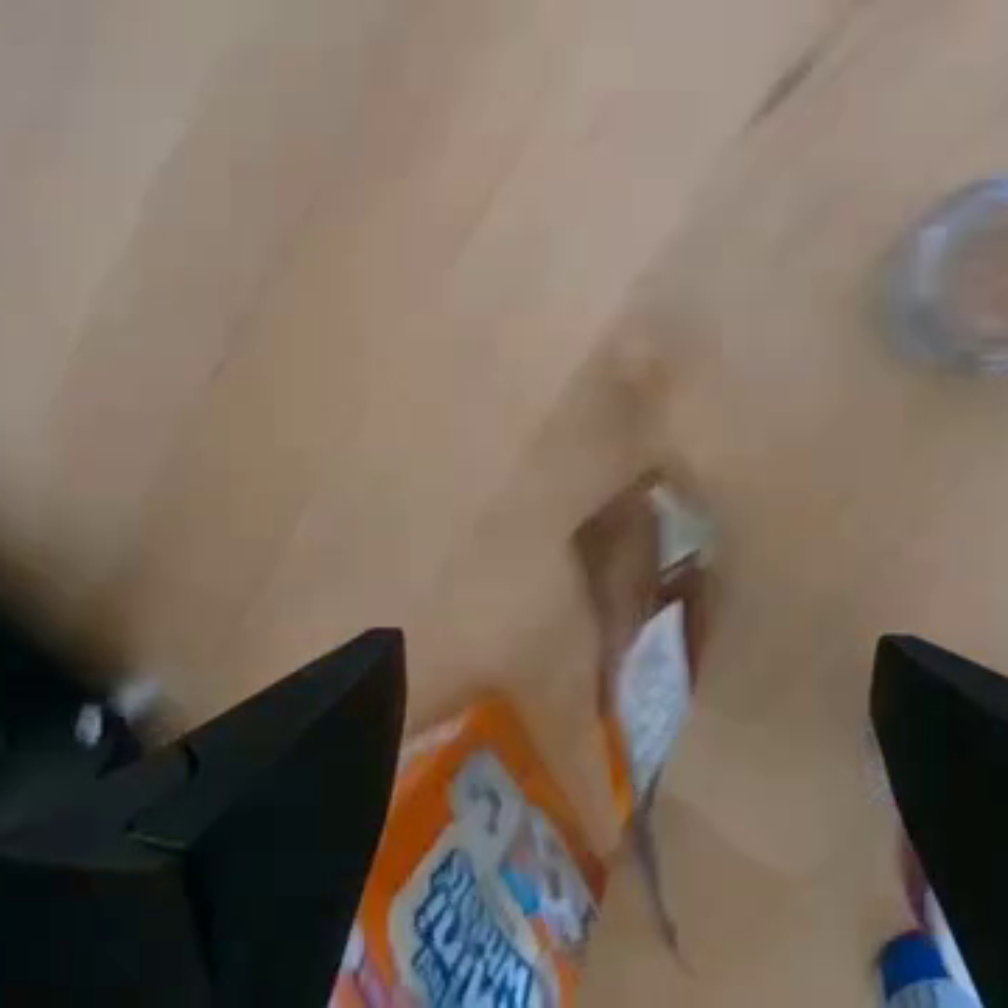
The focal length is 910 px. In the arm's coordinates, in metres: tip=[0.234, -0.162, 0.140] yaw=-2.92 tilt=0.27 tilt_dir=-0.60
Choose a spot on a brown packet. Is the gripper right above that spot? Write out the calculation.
Brown packet: pixel (645, 533)
Spot straight below the gripper: (679, 534)
Error right in the picture: about -0.007 m
Error up in the picture: about 0.002 m
Picture right, in the arm's axes = (cos(yaw), sin(yaw)) = (cos(-2.92), sin(-2.92)) = (-0.976, -0.220)
Picture up, in the arm's axes = (-sin(yaw), cos(yaw)) = (0.220, -0.976)
Move = error right * picture right + error up * picture up = -0.007 * (-0.976, -0.220) + 0.002 * (0.220, -0.976) = (0.007, 0.000) m
Target = tip + move = (0.234, -0.162) + (0.007, 0.000) = (0.241, -0.162) m
Distance to move = sqrt(0.007^2 + 0.000^2) = 0.007 m
Lined up (within 0.02 m)? 0.007 < 0.02, so yes
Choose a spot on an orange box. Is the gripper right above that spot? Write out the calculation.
Orange box: pixel (483, 886)
Spot straight below the gripper: (679, 534)
Error right in the picture: about -0.045 m
Error up in the picture: about -0.088 m
Picture right, in the arm's axes = (cos(yaw), sin(yaw)) = (cos(-2.92), sin(-2.92)) = (-0.976, -0.220)
Picture up, in the arm's axes = (-sin(yaw), cos(yaw)) = (0.220, -0.976)
Move = error right * picture right + error up * picture up = -0.045 * (-0.976, -0.220) + (-0.088) * (0.220, -0.976) = (0.025, 0.096) m
Target = tip + move = (0.234, -0.162) + (0.025, 0.096) = (0.259, -0.066) m
Distance to move = sqrt(0.025^2 + 0.096^2) = 0.099 m
Lined up (within 0.02 m)? 0.099 >= 0.02, so no
